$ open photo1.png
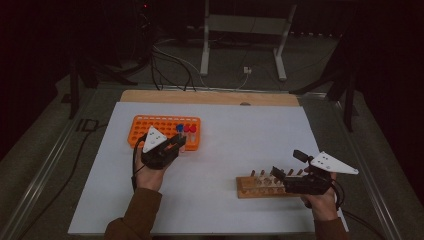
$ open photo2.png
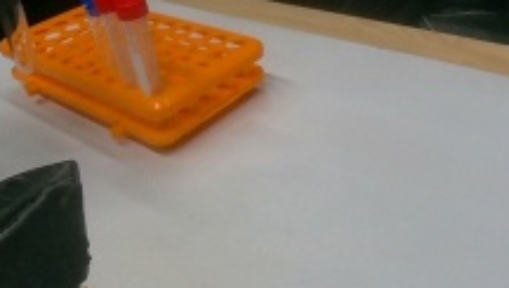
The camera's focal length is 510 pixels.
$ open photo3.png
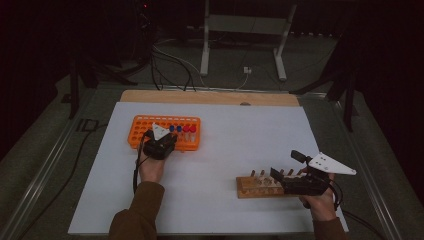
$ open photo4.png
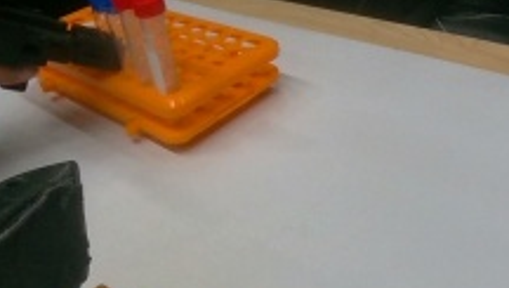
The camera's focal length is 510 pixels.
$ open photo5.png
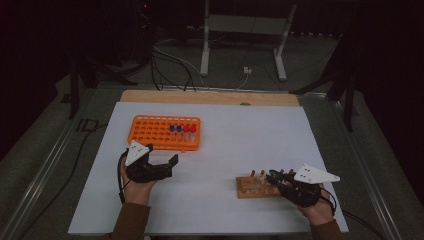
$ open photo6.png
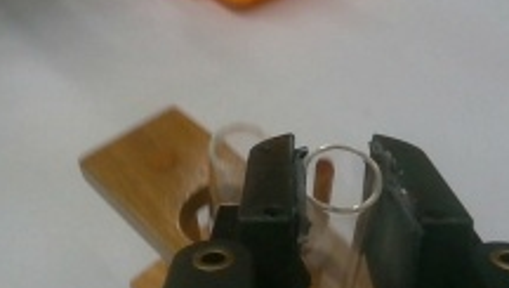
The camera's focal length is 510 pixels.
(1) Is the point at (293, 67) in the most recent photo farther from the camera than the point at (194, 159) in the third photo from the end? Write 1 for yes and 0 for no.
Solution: 0
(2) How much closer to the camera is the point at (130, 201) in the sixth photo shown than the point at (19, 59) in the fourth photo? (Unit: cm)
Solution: 21.8 centimetres
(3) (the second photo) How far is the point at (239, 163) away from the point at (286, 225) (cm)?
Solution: Around 7.4 centimetres
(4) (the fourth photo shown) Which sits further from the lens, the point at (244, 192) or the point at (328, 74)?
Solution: The point at (328, 74)
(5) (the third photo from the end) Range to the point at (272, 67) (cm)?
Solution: Around 44.2 centimetres
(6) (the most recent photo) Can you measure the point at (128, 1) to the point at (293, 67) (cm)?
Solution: Around 14.5 centimetres
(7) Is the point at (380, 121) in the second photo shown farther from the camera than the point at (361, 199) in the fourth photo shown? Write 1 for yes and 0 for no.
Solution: 1
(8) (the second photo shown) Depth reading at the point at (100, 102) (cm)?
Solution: Around 42.9 centimetres
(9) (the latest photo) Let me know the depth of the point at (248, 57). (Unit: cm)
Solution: Around 32.8 centimetres
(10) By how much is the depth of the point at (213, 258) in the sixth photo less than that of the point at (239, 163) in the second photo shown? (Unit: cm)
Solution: 30.2 centimetres
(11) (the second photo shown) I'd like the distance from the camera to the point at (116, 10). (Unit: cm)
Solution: Around 33.9 centimetres
